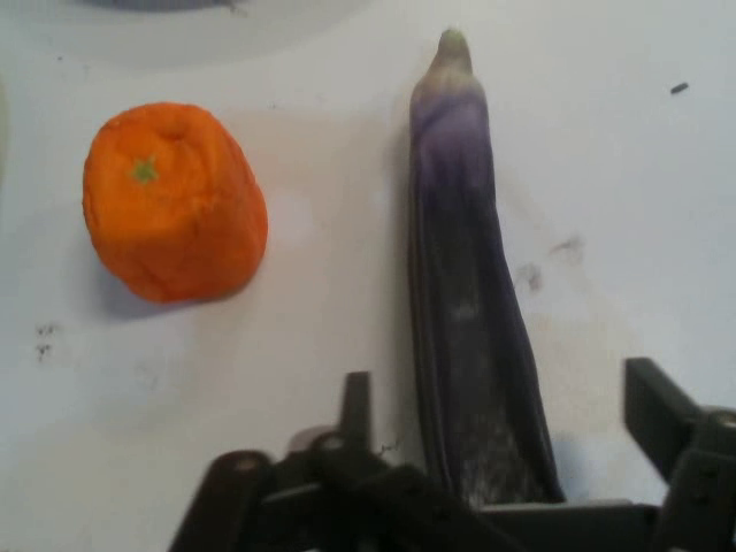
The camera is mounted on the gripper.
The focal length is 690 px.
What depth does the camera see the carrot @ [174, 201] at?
The camera is 220 millimetres from the carrot @ [174, 201].

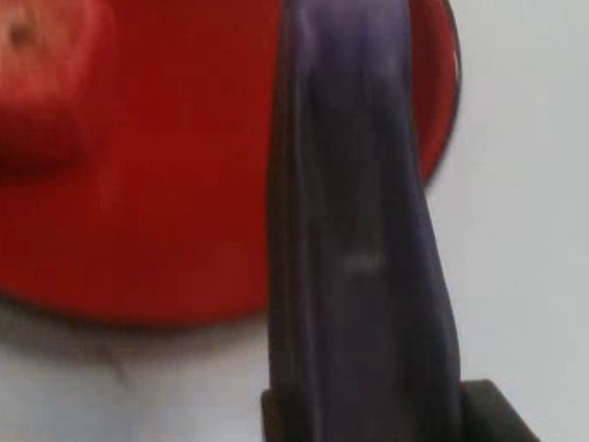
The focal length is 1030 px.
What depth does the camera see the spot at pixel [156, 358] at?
The camera is 395 millimetres from the spot at pixel [156, 358].

